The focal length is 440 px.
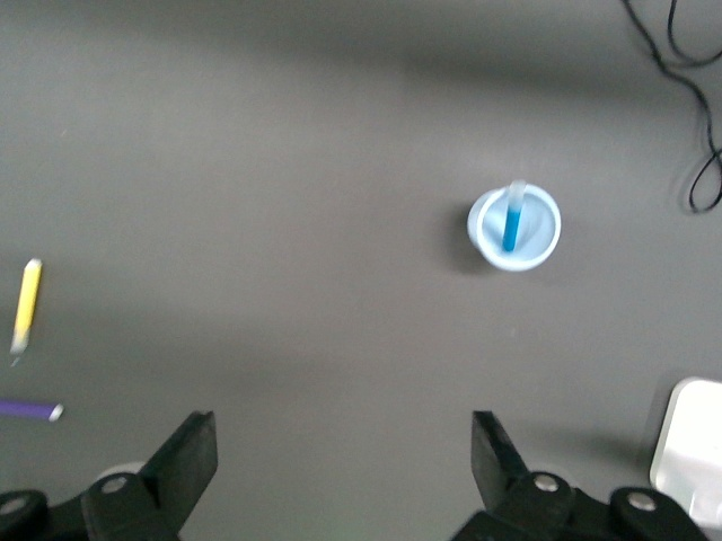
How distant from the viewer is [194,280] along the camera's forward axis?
599mm

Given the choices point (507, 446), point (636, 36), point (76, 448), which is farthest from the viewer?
point (76, 448)

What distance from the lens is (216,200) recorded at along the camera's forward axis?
0.584 meters

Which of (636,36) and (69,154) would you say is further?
(69,154)

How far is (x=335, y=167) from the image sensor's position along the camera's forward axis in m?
0.570

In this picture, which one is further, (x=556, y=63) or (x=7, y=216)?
(x=7, y=216)

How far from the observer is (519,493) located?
101 millimetres

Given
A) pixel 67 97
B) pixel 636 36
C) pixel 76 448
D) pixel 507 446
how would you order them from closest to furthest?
pixel 507 446 < pixel 636 36 < pixel 67 97 < pixel 76 448

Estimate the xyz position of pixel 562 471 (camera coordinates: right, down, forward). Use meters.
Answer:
(0.277, 0.279, 0.605)

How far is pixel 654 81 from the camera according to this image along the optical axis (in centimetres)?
53.6

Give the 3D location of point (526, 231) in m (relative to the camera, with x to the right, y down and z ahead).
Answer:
(0.204, -0.051, 0.547)

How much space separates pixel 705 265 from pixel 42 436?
0.959m

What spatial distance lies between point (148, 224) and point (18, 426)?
37.0cm

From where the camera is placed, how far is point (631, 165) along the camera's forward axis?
1.804 feet

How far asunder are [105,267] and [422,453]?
0.515 metres

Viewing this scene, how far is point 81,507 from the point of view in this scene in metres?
0.103

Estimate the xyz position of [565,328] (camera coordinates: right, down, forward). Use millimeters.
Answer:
(269, 75, 580)

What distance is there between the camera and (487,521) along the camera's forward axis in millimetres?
85

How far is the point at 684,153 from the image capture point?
0.545 metres

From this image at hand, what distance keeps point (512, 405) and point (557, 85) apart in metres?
0.423

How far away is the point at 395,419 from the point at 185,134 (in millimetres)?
480

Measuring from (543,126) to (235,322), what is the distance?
18.96 inches

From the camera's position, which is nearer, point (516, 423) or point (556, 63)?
point (556, 63)
